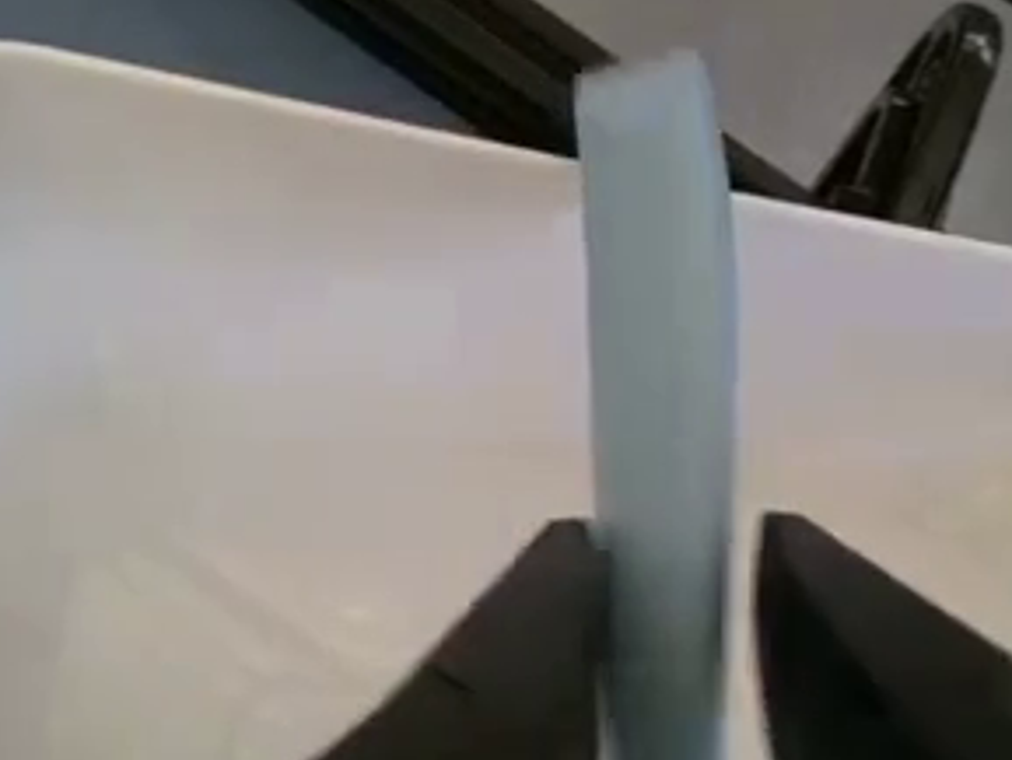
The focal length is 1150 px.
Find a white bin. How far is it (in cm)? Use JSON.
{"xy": [134, 432], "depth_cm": 17.0}
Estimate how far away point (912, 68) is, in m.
0.231
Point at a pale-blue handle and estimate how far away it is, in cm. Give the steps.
Location: (653, 365)
Edge pixels: (600, 542), (733, 535)
Size in pixels = √((733 − 600)² + (542 − 535)²) = 133 px
Physical size ≈ 1.1 cm
Depth = focal length × physical size / size in pixels = 1150 × 1.1 / 133 = 9.5 cm
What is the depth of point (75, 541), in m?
0.168
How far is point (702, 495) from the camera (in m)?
0.092
